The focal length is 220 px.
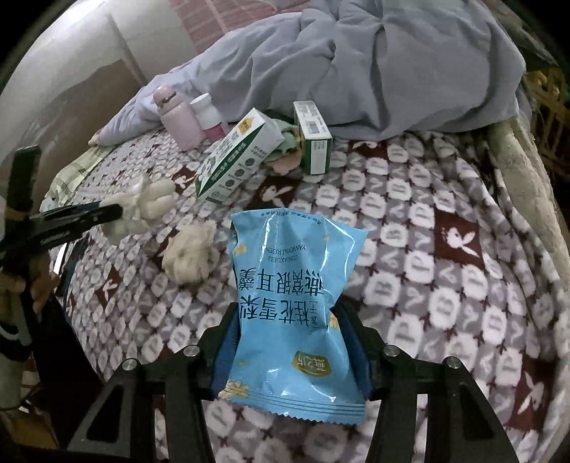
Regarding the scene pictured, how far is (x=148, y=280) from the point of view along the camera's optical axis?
22.5 centimetres

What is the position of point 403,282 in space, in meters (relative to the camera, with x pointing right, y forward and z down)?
(0.084, 0.140, 0.022)

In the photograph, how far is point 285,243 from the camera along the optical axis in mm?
112

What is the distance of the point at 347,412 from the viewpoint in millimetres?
67

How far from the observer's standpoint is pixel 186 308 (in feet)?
0.628

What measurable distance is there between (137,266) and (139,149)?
585 mm

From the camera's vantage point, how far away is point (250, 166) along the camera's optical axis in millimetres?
229

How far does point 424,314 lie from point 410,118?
0.199 m

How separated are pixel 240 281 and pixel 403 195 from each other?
169mm

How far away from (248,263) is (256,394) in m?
0.065

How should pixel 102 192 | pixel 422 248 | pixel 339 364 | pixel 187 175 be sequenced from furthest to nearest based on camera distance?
pixel 102 192, pixel 187 175, pixel 422 248, pixel 339 364

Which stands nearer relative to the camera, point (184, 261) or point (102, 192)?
point (184, 261)

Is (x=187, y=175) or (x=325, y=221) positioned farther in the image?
(x=187, y=175)

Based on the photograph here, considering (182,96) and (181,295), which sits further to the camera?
(182,96)

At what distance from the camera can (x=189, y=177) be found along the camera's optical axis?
0.339 metres

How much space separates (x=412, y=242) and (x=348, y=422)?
14.2 cm

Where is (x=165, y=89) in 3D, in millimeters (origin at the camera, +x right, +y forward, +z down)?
(-241, 299, -327)

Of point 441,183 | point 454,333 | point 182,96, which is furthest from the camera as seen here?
point 182,96

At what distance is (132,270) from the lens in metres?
0.242

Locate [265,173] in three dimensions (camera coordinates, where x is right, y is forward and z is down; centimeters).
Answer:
(-2.7, 26.9, -10.1)

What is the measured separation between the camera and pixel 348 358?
81 mm

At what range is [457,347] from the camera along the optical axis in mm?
101

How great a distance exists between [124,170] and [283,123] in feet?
1.941
